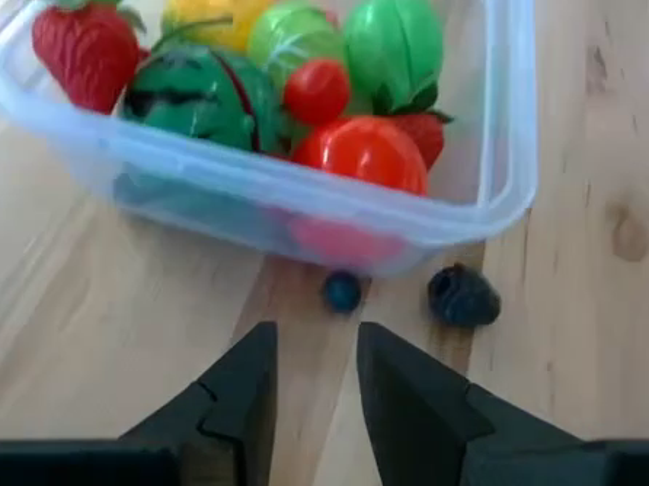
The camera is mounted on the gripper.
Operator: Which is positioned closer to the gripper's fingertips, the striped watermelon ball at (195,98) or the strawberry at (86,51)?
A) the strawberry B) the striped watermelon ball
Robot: B)
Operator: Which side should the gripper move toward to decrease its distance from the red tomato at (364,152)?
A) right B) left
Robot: A)
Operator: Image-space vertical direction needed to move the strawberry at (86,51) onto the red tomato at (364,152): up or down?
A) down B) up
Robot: A)
